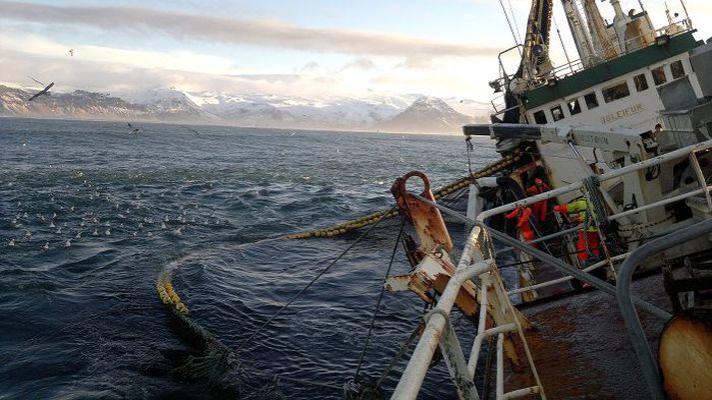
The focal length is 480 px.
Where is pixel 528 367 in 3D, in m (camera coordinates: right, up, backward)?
(1.87, -1.82, -5.17)

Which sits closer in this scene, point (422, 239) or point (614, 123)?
point (422, 239)

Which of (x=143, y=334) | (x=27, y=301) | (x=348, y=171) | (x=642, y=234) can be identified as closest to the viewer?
(x=642, y=234)

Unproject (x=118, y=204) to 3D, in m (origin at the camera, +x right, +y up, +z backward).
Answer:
(-13.02, -0.25, -26.08)

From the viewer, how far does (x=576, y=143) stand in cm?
822

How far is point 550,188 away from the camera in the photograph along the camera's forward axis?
671 inches

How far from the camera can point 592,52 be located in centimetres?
2034

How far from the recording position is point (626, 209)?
314 inches

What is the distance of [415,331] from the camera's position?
327 cm

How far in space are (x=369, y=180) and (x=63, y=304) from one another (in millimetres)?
32532

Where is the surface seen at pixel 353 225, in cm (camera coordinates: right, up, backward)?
(-14, -116, -2161)

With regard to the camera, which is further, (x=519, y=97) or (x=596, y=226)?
(x=519, y=97)

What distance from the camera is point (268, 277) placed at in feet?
50.8

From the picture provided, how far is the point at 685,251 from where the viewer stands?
22.1ft

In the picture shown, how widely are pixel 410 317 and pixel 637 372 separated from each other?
27.7 ft

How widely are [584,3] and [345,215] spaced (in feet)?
50.5

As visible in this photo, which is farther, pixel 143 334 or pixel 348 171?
pixel 348 171

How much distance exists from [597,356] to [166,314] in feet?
33.8

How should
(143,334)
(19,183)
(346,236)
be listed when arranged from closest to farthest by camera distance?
(143,334) → (346,236) → (19,183)

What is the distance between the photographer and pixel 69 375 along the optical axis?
916 cm

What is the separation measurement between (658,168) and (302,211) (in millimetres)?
21512

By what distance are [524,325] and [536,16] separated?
64.2ft

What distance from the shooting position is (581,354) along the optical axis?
499 centimetres
